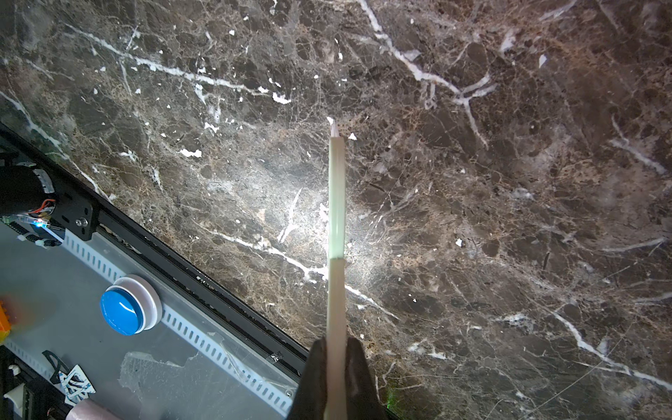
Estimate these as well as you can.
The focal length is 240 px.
What's the distance from my viewpoint to the point at (362, 97)? Round it.
=> 23 cm
What's the distance from my viewpoint to the point at (606, 160)? Round it.
=> 20 cm
What's the distance from my viewpoint to the point at (235, 284)? Round it.
=> 33 cm
